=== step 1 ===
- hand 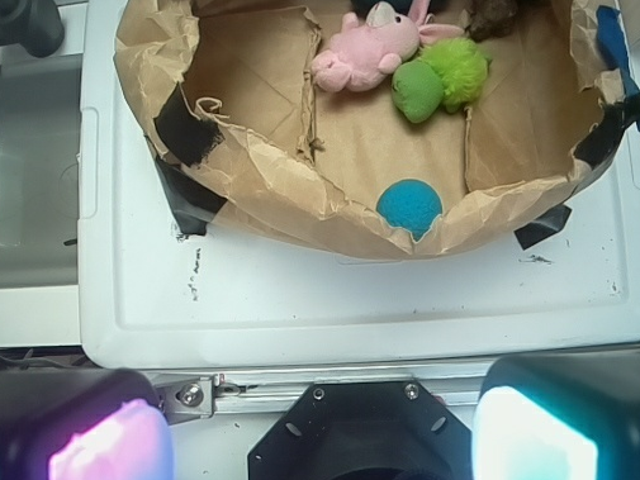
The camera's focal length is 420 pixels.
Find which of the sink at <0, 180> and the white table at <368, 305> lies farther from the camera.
The sink
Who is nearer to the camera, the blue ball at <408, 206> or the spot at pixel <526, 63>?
The blue ball at <408, 206>
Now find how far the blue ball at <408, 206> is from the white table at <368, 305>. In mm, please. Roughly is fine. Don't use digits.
Seventy-five millimetres
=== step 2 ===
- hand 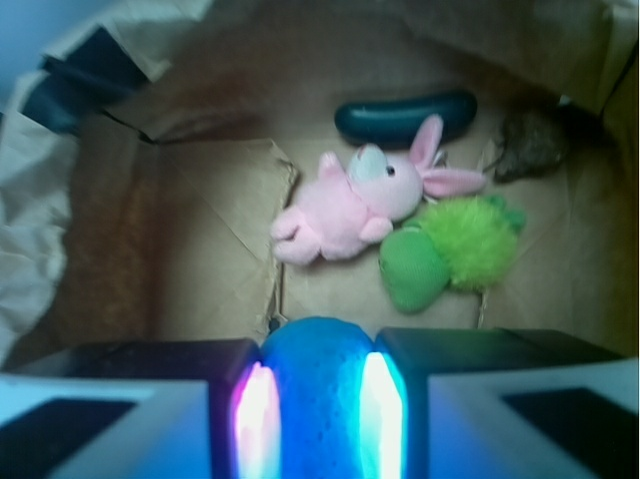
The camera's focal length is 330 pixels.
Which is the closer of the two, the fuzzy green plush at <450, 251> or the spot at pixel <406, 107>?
The fuzzy green plush at <450, 251>
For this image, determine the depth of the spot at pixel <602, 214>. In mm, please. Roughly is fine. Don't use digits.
One hundred fifty-three millimetres
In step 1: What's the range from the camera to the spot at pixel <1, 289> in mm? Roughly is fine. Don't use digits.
Three hundred seven millimetres
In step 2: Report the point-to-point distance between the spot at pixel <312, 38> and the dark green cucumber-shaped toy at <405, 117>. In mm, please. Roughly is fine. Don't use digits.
Sixty millimetres
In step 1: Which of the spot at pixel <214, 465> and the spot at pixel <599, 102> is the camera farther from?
The spot at pixel <214, 465>
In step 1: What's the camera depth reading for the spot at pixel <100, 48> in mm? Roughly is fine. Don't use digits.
Three hundred eleven millimetres
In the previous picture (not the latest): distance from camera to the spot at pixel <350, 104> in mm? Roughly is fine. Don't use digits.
Two hundred ninety-five millimetres
